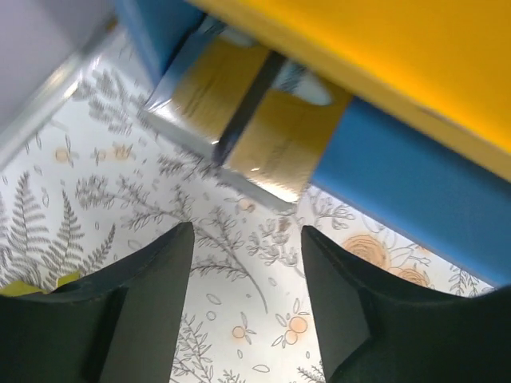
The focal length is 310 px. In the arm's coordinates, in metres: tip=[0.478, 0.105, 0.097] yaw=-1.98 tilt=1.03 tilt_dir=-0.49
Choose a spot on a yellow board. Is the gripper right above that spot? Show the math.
Yellow board: pixel (429, 60)
Going straight down, the gripper lands at: (234, 235)
Offset right in the image ≈ 0.048 m
Offset up in the image ≈ 0.049 m
Image right, in the arm's axes = (cos(yaw), sin(yaw)) = (cos(-1.98), sin(-1.98)) = (-0.398, -0.917)
Image up, in the arm's axes = (-sin(yaw), cos(yaw)) = (0.917, -0.398)
Move = offset right × image right + offset up × image up = 0.048 × (-0.398, -0.917) + 0.049 × (0.917, -0.398) = (0.026, -0.064) m
New position = tip + move = (0.478, 0.105) + (0.026, -0.064) = (0.504, 0.041) m
Distance to move = √(0.026² + (-0.064)²) = 0.069 m
Lined up (within 0.02 m)? 0.069 ≥ 0.02, so no
